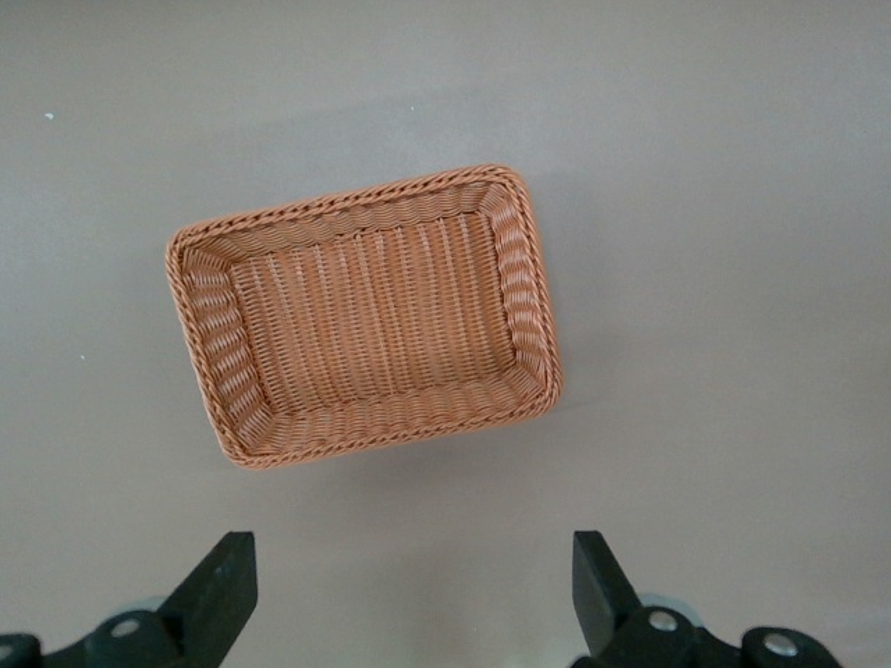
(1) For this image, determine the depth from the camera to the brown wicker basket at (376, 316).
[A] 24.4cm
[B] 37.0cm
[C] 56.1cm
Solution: C
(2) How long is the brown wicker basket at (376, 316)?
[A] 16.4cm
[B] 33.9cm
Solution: B
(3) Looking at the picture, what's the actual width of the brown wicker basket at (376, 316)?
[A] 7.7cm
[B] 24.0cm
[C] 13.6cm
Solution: B
